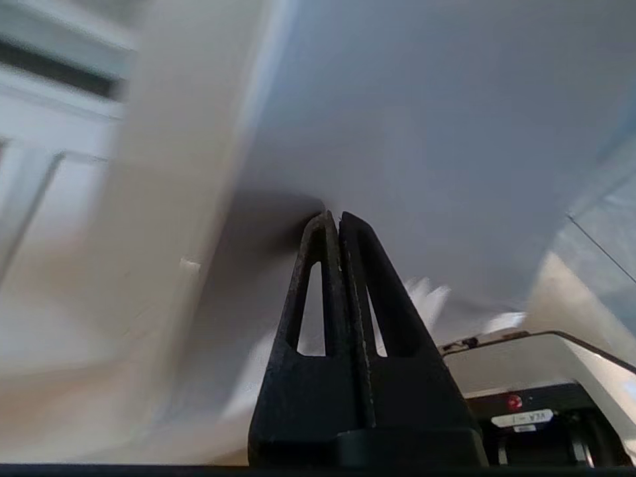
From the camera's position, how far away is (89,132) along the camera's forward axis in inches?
16.31

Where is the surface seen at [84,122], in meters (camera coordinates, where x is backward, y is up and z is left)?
(-0.403, 0.111, 0.224)

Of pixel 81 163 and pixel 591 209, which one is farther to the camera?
pixel 591 209

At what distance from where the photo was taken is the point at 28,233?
47.1cm

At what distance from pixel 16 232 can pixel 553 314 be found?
1.15 metres

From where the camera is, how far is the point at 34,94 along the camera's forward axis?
0.36m

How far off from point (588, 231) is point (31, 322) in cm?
117.8

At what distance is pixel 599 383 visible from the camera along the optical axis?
0.86 m

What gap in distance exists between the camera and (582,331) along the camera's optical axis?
42.15 inches

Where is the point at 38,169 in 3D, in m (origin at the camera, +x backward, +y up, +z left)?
(-0.417, 0.069, 0.278)

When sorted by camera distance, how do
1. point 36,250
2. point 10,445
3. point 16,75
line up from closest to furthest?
point 16,75, point 36,250, point 10,445

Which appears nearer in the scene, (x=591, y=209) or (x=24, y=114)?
(x=24, y=114)

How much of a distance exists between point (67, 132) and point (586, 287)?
113.9cm

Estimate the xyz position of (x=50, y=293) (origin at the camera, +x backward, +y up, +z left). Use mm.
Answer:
(-562, -74, 360)

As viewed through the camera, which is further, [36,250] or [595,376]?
[595,376]

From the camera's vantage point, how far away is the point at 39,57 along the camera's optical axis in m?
0.34

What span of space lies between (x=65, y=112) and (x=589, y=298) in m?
1.15

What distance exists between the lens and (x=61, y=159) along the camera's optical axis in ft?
1.38

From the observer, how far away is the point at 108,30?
0.35m

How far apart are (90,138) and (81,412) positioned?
0.73 m

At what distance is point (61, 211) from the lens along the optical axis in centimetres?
47.1

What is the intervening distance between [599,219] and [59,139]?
3.742 feet

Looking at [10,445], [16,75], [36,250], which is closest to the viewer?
[16,75]
